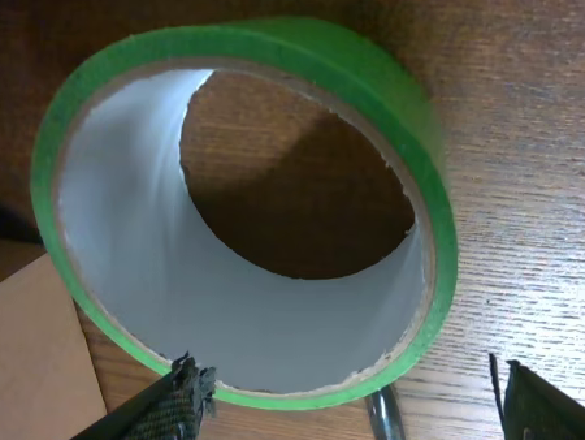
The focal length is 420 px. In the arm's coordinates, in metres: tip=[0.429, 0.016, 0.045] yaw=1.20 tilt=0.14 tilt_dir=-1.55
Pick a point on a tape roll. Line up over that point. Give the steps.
Tape roll: at (310, 343)
Where the gripper would land: (357, 359)
Error right in the image: about -0.015 m
Error up in the image: about -0.009 m (measured in the arm's xy plane; from this camera angle, the point appears above the landing spot)
Image right, in the arm's axes = (cos(yaw), sin(yaw)) = (cos(1.20), sin(1.20)) = (0.362, 0.932)
Image up, in the arm's axes = (-sin(yaw), cos(yaw)) = (-0.932, 0.362)
Move = error right * image right + error up * image up = -0.015 * (0.362, 0.932) + (-0.009) * (-0.932, 0.362) = (0.003, -0.017) m
New position = tip + move = (0.429, 0.016) + (0.003, -0.017) = (0.432, -0.001) m
Length of the move = sqrt(0.003^2 + (-0.017)^2) = 0.017 m
Lined up before the move (within 0.02 m)? 0.017 < 0.02, so yes
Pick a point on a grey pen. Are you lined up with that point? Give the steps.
Grey pen: at (381, 402)
Where the gripper would land: (357, 359)
Error right in the image: about 0.005 m
Error up in the image: about -0.060 m
Image right, in the arm's axes = (cos(yaw), sin(yaw)) = (cos(1.20), sin(1.20)) = (0.362, 0.932)
Image up, in the arm's axes = (-sin(yaw), cos(yaw)) = (-0.932, 0.362)
Move = error right * image right + error up * image up = 0.005 * (0.362, 0.932) + (-0.060) * (-0.932, 0.362) = (0.058, -0.017) m
New position = tip + move = (0.429, 0.016) + (0.058, -0.017) = (0.487, -0.001) m
Length of the move = sqrt(0.058^2 + (-0.017)^2) = 0.060 m
Lined up (within 0.02 m)? 0.060 >= 0.02, so no
